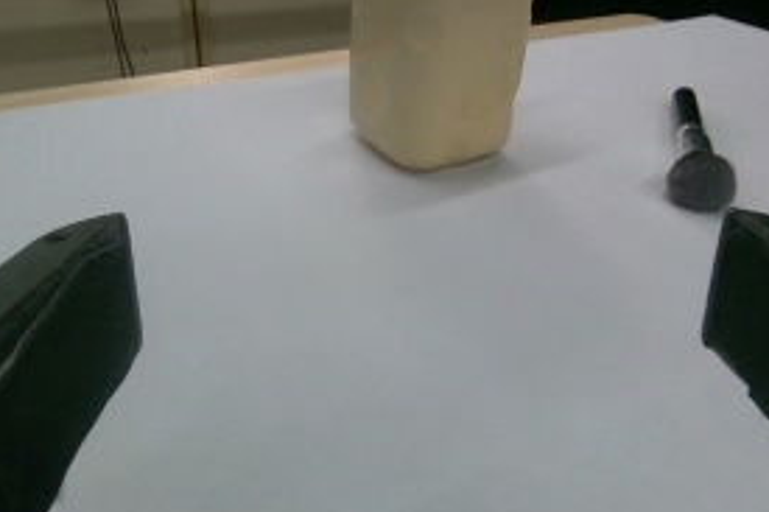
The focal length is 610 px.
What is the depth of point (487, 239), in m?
0.295
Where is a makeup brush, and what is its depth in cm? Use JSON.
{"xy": [694, 152], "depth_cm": 33.2}
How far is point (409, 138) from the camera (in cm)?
33.3
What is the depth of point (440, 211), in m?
0.315
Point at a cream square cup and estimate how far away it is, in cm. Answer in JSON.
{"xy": [443, 54], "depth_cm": 30.7}
